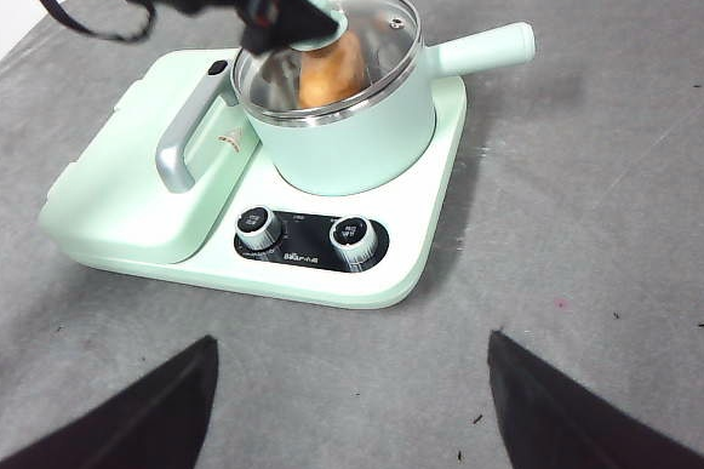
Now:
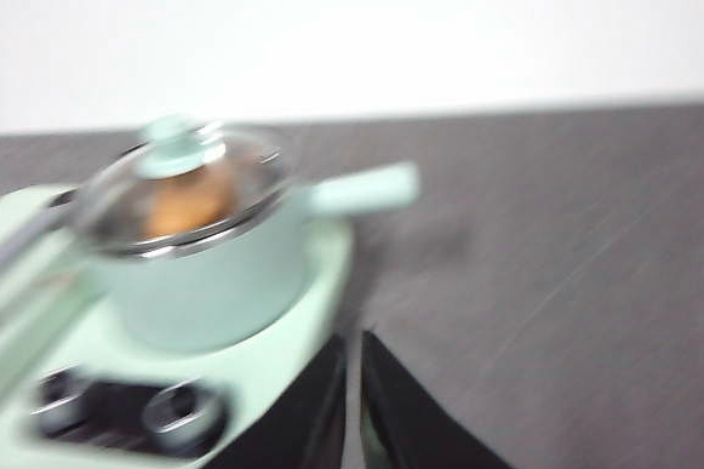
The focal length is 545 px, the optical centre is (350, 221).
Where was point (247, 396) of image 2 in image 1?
[395, 227]
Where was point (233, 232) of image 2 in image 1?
[370, 101]
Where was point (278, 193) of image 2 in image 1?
[405, 63]
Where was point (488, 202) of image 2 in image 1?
[604, 40]
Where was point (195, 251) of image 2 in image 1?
[340, 118]
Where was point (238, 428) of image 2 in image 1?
[387, 252]
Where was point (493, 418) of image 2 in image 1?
[594, 245]
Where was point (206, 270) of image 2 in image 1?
[354, 132]
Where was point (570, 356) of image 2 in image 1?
[670, 193]
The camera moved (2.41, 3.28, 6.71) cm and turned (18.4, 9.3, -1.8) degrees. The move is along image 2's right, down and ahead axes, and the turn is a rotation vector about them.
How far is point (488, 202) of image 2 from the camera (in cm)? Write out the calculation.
Match in image 1: (604, 40)
Lens distortion: small
Corrected for the turn = (604, 40) rotated by (-18.4, -9.3, 1.8) degrees = (496, 232)
Shift in y = 232 - 202 = 30 px
Pixels from centre = 232 - 221 = 11 px
Depth = (focal length * move down - pixels from centre * move ahead) / shift = (545 * 3.28 - 11 * 6.71) / 30 = (1787.6 - 73.81) / 30 = 1713.79 / 30 = 57.1 cm
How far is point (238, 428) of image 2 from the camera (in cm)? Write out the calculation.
Match in image 1: (387, 252)
Lens distortion: small
Corrected for the turn = (387, 252) rotated by (-18.4, -9.3, 1.8) degrees = (293, 438)
Shift in x = 293 - 238 = 55 px
Pixels from centre = 293 - 350 = -57 px
Depth = (focal length * move right - pixels from centre * move ahead) / shift = (545 * 2.41 - (-57) * 6.71) / 55 = (1313.45 - (-382.47)) / 55 = 1695.92 / 55 = 30.8 cm
